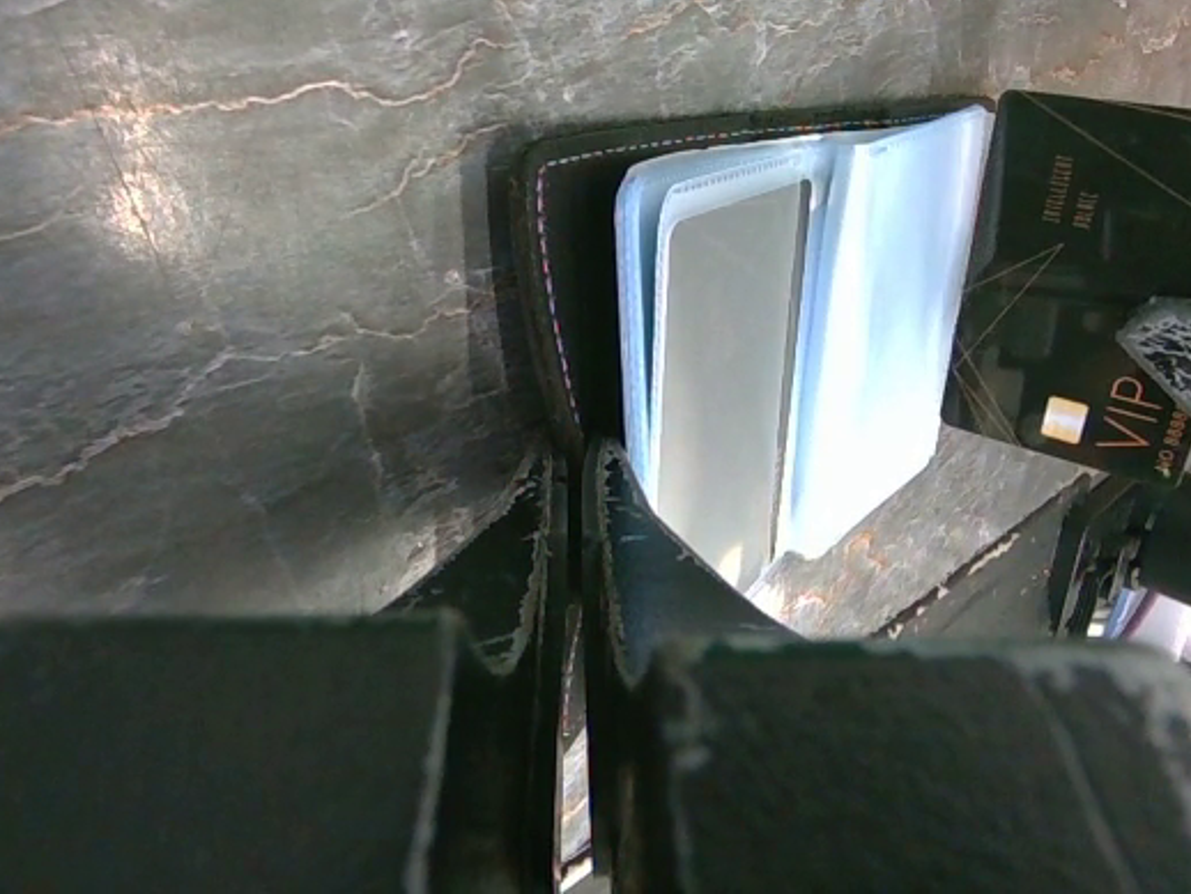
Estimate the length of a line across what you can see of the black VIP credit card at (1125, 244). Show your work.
Actual size ≈ 8.4 cm
Endpoints: (1081, 463), (1153, 107)
Size in the image = √((1153 − 1081)² + (463 − 107)²) = 363 px
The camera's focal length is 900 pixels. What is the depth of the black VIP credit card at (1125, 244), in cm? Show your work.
Distance from the camera = focal length × actual size ÷ size in the image = 900 × 8.4 ÷ 363 = 20.8 cm
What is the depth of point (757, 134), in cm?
16.4
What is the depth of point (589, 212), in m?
0.137
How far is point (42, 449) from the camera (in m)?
0.098
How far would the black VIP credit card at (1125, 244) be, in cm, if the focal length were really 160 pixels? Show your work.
Distance from the camera = focal length × actual size ÷ size in the image = 160 × 8.4 ÷ 363 = 3.7 cm
